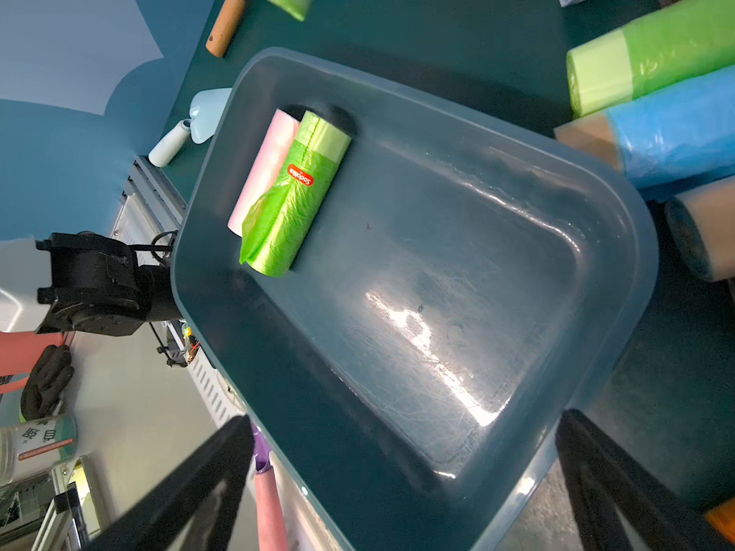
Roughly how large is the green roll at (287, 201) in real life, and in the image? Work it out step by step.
Actual size ~ 14.2 cm
Opposite edges: (254, 268), (327, 122)
Size in the image = sqrt((327 - 254)**2 + (268 - 122)**2) = 163 px
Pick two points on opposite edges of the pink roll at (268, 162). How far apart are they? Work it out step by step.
Actual size ~ 12.4 cm
Opposite edges: (237, 235), (289, 115)
Size in the image = sqrt((289 - 237)**2 + (235 - 115)**2) = 131 px
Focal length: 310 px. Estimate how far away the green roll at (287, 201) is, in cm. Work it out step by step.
Distance from the camera = focal length * actual size / size in the image = 310 * 14.2 / 163 = 27.0 cm
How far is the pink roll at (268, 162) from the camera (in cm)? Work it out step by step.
Distance from the camera = focal length * actual size / size in the image = 310 * 12.4 / 131 = 29.3 cm
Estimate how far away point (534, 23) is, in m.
0.234
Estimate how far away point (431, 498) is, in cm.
22.5
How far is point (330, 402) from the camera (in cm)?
27.1
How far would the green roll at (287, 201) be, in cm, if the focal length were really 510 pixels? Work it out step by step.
Distance from the camera = focal length * actual size / size in the image = 510 * 14.2 / 163 = 44.4 cm
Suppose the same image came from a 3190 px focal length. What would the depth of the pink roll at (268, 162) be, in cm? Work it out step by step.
Distance from the camera = focal length * actual size / size in the image = 3190 * 12.4 / 131 = 302.0 cm
